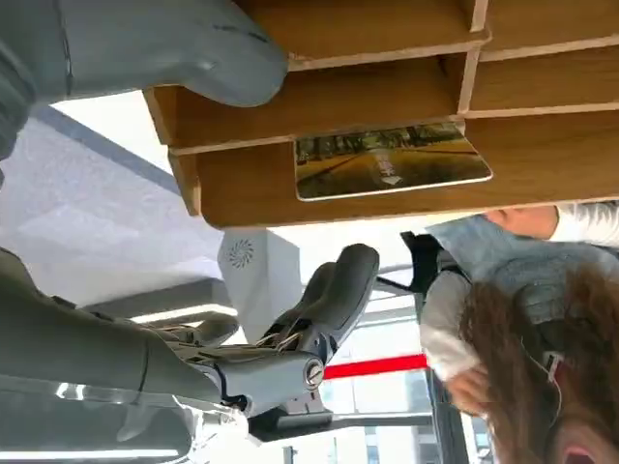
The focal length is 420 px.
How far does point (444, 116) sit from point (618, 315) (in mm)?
737

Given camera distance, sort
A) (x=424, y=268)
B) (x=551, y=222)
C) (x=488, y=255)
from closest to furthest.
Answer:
(x=551, y=222) < (x=488, y=255) < (x=424, y=268)

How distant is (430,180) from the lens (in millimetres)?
118

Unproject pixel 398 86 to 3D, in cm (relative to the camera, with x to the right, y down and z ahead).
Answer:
(3.0, -4.9, 14.5)

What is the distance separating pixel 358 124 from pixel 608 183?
9.9cm

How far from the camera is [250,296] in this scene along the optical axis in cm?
121.3

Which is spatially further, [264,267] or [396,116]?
[264,267]

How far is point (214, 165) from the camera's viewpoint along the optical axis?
160mm

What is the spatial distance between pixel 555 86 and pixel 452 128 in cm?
4.1

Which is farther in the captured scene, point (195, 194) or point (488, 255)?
point (488, 255)

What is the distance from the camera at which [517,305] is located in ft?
2.528

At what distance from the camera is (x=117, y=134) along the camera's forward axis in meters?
0.317

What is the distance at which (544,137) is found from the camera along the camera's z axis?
170mm

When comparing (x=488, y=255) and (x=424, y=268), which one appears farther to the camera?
(x=424, y=268)

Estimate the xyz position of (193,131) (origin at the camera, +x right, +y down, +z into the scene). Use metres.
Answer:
(-0.039, -0.033, 0.138)

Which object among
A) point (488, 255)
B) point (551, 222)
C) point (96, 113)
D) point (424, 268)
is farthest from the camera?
point (424, 268)

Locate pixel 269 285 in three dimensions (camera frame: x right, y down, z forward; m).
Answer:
(-0.117, 0.154, 1.197)

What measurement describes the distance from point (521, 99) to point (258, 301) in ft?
3.611

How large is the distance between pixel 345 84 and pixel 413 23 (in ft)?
0.093

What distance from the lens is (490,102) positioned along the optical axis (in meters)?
0.144

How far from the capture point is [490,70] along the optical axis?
14.9cm

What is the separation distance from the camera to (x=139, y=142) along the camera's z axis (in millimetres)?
330

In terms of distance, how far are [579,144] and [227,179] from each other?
0.137 m
